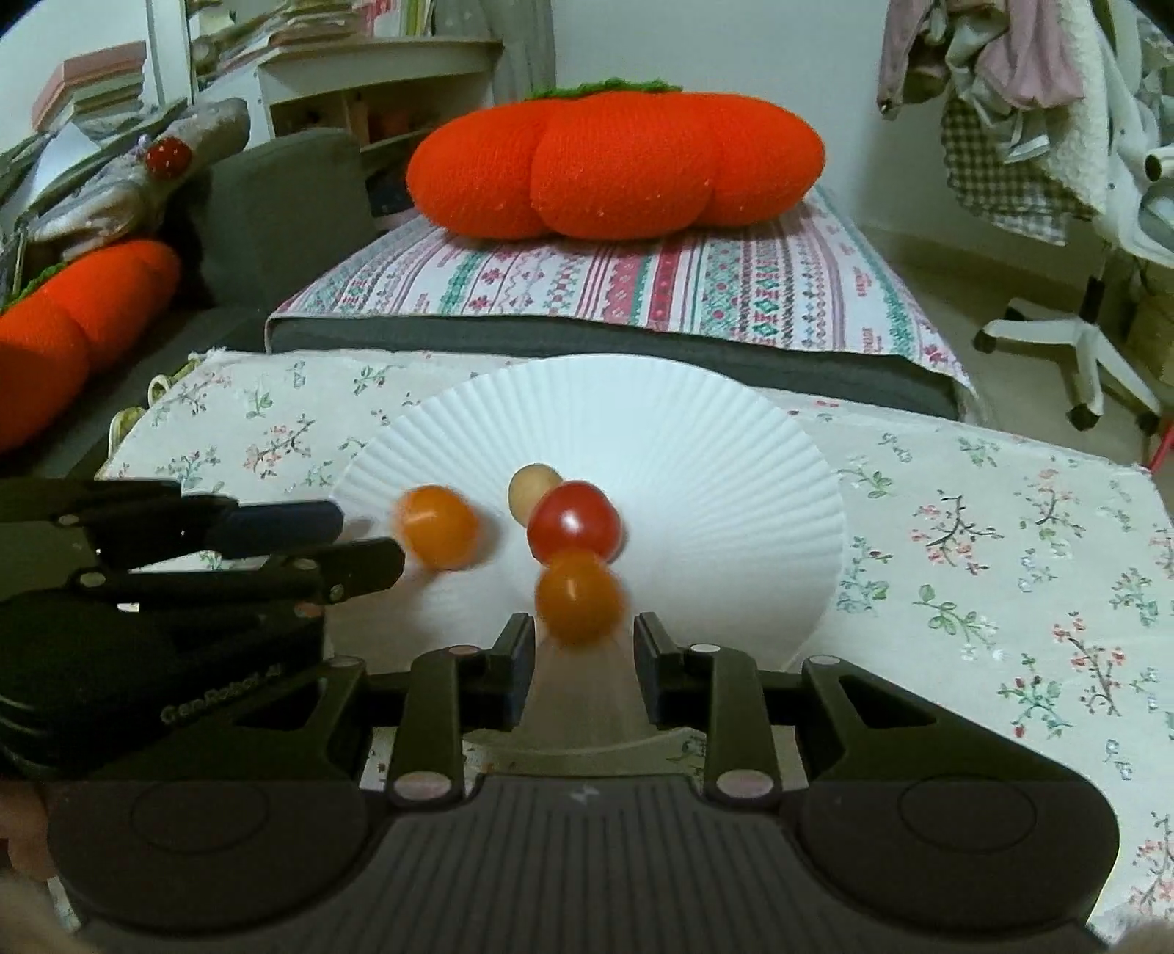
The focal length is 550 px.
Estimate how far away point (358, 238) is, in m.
0.554
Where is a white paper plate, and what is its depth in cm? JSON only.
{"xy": [698, 418], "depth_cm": 26.1}
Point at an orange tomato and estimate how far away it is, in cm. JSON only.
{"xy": [437, 525], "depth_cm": 21.0}
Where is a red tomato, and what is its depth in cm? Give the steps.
Location: (574, 523)
Edges: (526, 523), (621, 521)
Apparent span = √((621 − 526)² + (523 − 521)²) = 95 px
Physical span ≈ 3.8 cm
Depth = focal length × physical span ÷ apparent span = 550 × 3.8 ÷ 95 = 22.0 cm
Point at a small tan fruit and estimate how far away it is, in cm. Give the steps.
Location: (533, 483)
Edges: (510, 512), (549, 466)
Apparent span = √((549 − 510)² + (512 − 466)²) = 60 px
Physical span ≈ 2.7 cm
Depth = focal length × physical span ÷ apparent span = 550 × 2.7 ÷ 60 = 24.8 cm
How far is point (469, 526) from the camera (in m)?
0.219
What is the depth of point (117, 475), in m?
0.295
